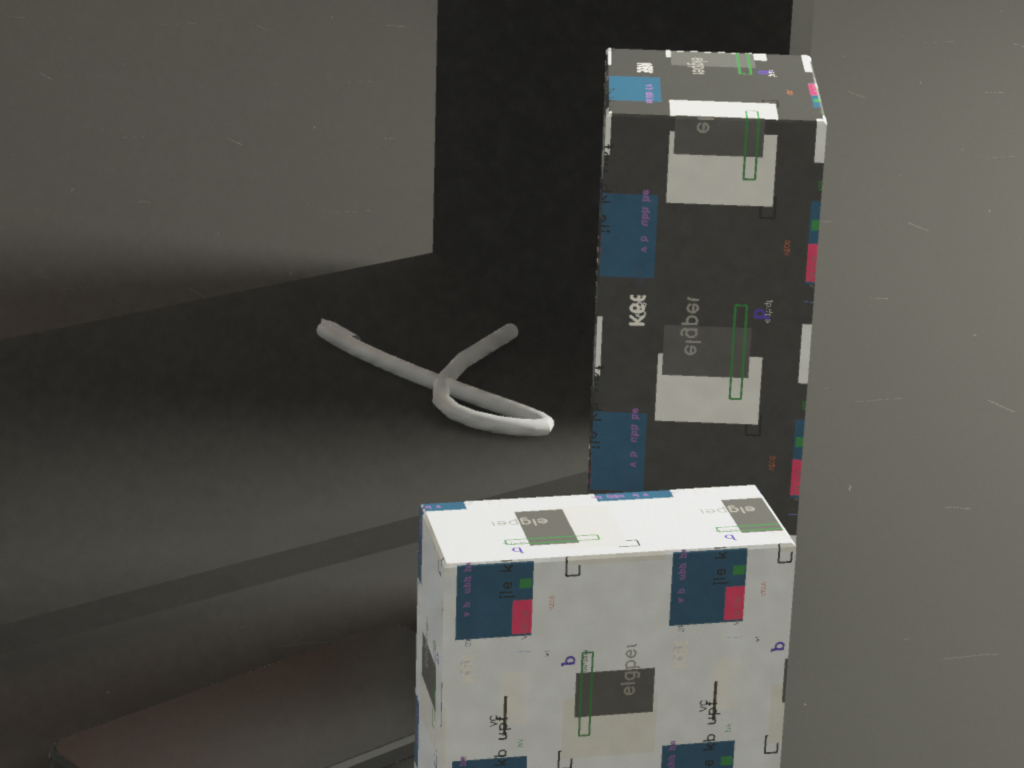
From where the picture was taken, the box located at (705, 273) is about 90.2 centimeters away.
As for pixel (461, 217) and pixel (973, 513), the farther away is pixel (461, 217).
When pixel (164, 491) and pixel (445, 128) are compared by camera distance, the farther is pixel (445, 128).
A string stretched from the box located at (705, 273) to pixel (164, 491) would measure 26.3 centimeters.
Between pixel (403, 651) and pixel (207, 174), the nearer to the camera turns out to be pixel (403, 651).
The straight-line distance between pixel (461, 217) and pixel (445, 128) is 4.1 centimeters.
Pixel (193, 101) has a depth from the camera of 157.6 centimeters.
